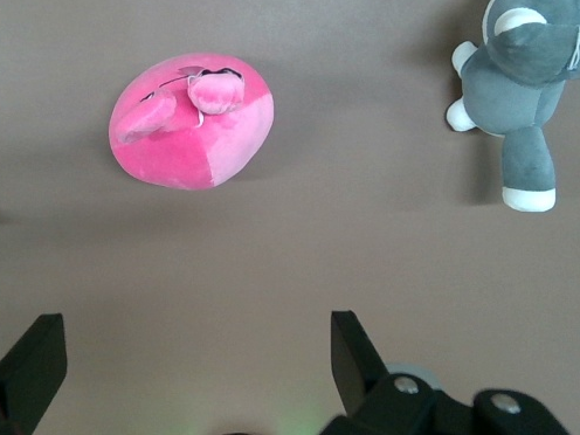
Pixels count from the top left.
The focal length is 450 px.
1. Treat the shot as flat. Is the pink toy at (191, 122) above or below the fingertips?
above
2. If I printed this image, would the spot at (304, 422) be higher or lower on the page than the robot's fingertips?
lower
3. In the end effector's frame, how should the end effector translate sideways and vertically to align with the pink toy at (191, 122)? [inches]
left: 0.9, up: 2.4
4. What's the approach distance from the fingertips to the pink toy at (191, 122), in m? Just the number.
0.277
